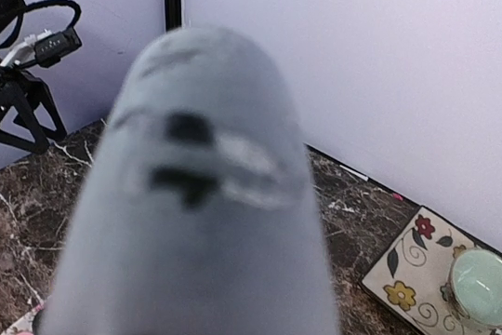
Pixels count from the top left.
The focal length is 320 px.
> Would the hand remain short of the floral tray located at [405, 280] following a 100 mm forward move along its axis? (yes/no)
yes
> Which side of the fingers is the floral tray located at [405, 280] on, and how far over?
right 24.4 cm
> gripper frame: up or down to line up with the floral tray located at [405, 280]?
down
